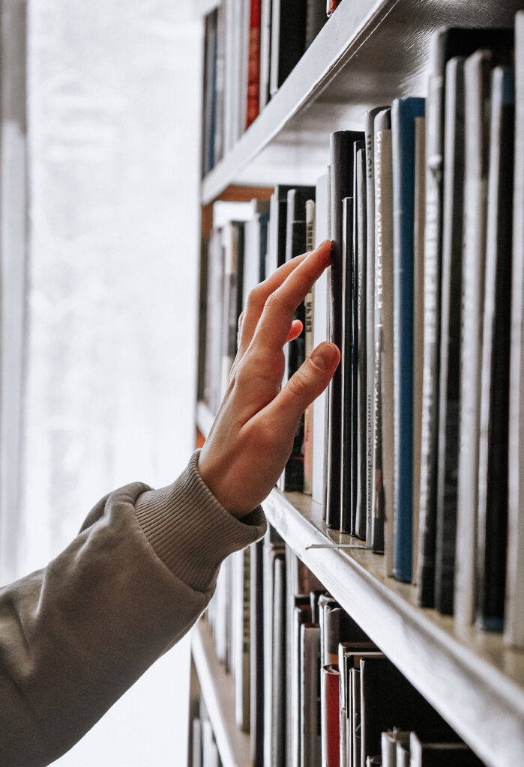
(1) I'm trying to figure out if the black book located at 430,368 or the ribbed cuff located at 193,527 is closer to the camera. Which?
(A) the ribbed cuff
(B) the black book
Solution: (B)
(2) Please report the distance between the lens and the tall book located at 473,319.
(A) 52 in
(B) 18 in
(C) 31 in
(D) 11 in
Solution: (B)
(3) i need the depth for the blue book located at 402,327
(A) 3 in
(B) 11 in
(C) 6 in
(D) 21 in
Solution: (D)
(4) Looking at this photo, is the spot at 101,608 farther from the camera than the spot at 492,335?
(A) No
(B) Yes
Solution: (B)
